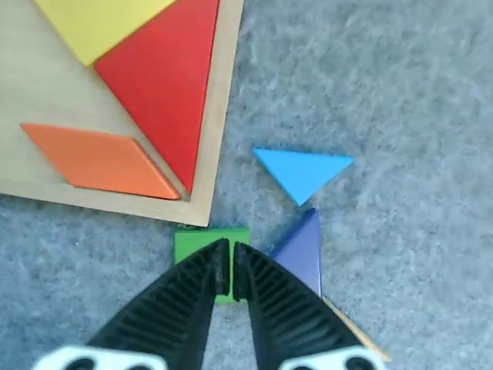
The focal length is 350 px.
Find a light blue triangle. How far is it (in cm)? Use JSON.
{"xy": [302, 170], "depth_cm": 16.0}
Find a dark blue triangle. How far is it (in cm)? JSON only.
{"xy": [302, 248], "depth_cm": 16.5}
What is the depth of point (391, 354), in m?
0.184
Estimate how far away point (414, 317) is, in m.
0.181
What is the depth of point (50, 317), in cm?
17.3
